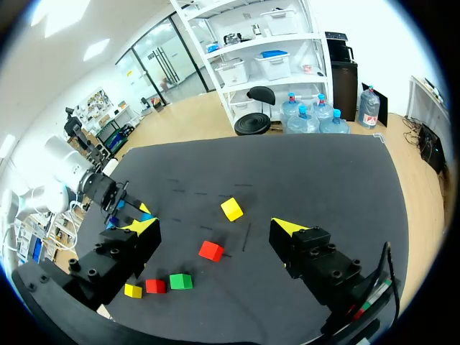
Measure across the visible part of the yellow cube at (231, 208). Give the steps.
Real size ≈ 4.0 cm
Edges: (226, 200), (237, 218)
Size in the image = √((237 − 226)² + (218 − 200)²) = 21 px
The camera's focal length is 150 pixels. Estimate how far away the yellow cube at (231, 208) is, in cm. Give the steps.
Distance from the camera = focal length × real size / size in the image = 150 × 4.0 / 21 = 28.6 cm
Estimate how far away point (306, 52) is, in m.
1.084
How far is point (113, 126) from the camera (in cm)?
362.0
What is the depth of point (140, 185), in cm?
50.5
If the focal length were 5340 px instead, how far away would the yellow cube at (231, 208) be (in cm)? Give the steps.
Distance from the camera = focal length × real size / size in the image = 5340 × 4.0 / 21 = 1017.1 cm
